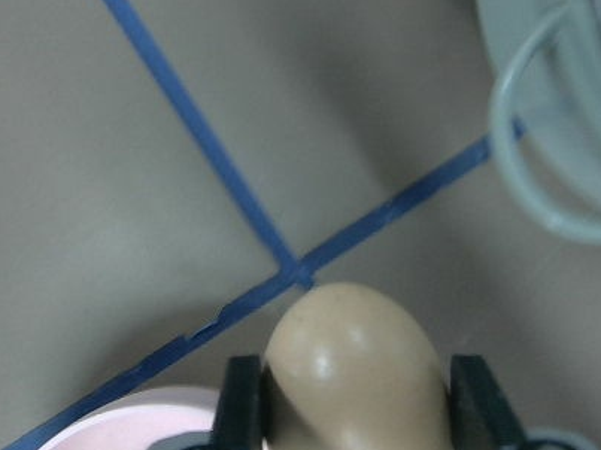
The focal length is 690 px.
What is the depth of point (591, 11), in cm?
20.2
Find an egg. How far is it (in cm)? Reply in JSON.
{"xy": [358, 432], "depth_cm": 14.2}
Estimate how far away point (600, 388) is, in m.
0.339
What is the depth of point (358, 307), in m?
0.158
